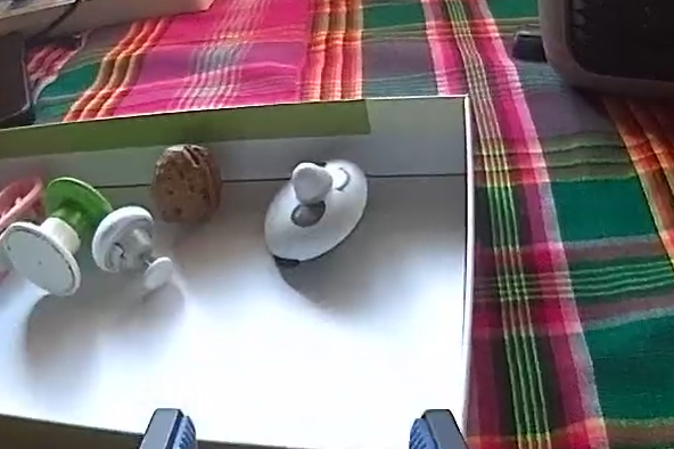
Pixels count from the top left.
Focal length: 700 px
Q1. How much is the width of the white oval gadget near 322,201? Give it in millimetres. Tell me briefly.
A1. roughly 41 mm

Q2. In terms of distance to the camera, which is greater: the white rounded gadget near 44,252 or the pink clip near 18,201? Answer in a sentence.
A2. The pink clip is the more distant one.

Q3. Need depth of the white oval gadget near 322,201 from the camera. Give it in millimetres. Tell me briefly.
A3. Roughly 233 mm.

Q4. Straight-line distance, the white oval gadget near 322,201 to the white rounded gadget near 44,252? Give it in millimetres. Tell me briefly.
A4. Approximately 99 mm.

